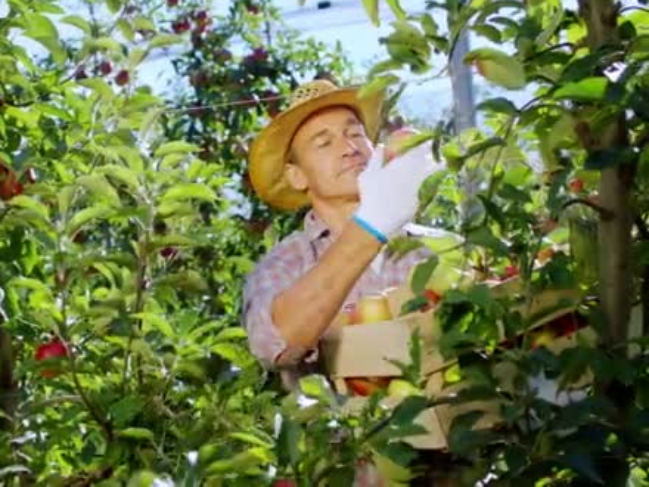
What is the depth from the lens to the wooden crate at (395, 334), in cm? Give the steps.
Edges: (326, 334), (571, 310)
Actual size across the line of sight ≈ 23.2 cm
Size in pixels = √((571 − 326)² + (334 − 310)²) = 246 px
Focal length ≈ 1710 px
Distance = focal length × actual size ÷ size in pixels = 1710 × 23.2 ÷ 246 = 161.3 cm
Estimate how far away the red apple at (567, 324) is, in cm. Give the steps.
Edges: (553, 332), (582, 316)
Actual size across the line of sight ≈ 2.8 cm
Size in pixels = √((582 − 553)² + (332 − 316)²) = 33 px
Distance = focal length × actual size ÷ size in pixels = 1710 × 2.8 ÷ 33 = 145.1 cm
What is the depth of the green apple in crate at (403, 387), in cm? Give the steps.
Edges: (387, 389), (420, 389)
Actual size across the line of sight ≈ 3.1 cm
Size in pixels = 420 − 387 = 33 px
Distance = focal length × actual size ÷ size in pixels = 1710 × 3.1 ÷ 33 = 160.6 cm
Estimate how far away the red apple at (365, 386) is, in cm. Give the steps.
Edges: (343, 380), (392, 379)
Actual size across the line of sight ≈ 4.8 cm
Size in pixels = √((392 − 343)² + (380 − 379)²) = 49 px
Distance = focal length × actual size ÷ size in pixels = 1710 × 4.8 ÷ 49 = 167.5 cm
